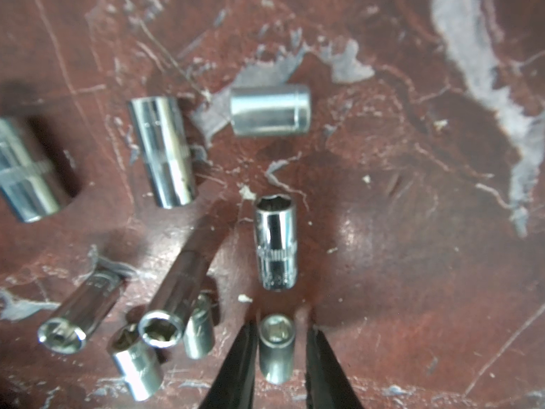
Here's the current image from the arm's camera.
The width across the small socket works out to 1.3 cm.
The range from the camera to the small socket is 8.6 cm.
